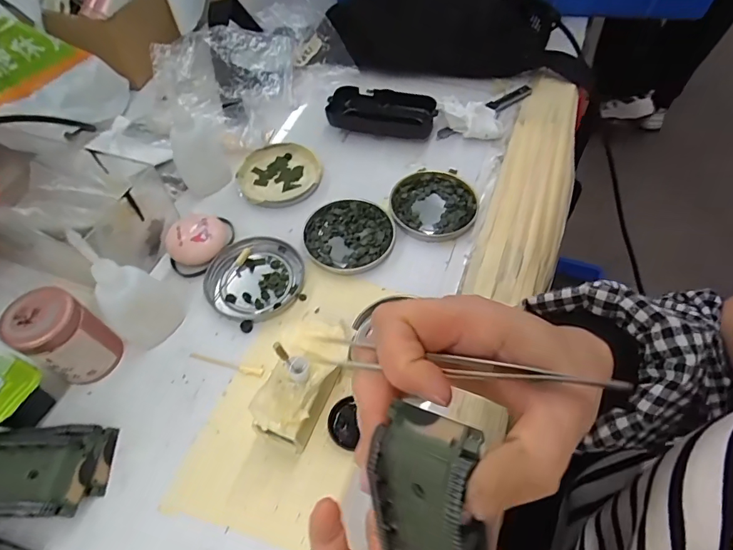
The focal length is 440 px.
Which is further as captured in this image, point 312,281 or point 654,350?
point 312,281

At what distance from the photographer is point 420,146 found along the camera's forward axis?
17.42 inches

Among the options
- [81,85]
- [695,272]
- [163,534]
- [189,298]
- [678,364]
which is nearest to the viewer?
[678,364]

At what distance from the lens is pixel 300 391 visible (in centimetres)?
27.7

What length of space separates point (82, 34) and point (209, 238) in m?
0.30

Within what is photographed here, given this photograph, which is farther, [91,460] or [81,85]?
[81,85]

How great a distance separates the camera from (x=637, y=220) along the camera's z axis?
5.073ft

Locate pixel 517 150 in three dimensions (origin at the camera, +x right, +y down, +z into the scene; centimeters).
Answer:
(15.3, -12.6, 44.2)

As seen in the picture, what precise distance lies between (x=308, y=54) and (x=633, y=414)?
0.51 m

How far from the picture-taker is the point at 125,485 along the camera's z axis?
0.28 m

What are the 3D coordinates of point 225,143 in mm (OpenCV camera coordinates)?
(-140, -131, 444)

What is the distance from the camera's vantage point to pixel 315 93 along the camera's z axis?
0.50 metres

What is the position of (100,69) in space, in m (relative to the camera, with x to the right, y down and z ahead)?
(-0.269, -0.208, 0.457)

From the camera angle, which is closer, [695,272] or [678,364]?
[678,364]

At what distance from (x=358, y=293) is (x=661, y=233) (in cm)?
146.9

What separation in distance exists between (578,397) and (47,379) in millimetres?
346

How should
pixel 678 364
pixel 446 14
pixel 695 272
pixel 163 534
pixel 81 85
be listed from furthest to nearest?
pixel 695 272 > pixel 446 14 > pixel 81 85 > pixel 163 534 > pixel 678 364

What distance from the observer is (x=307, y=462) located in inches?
11.12

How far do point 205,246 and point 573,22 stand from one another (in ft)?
1.89

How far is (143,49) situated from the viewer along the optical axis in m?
0.52

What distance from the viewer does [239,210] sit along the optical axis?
41.3 cm

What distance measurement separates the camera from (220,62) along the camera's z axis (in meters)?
0.50

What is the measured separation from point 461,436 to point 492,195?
0.29m
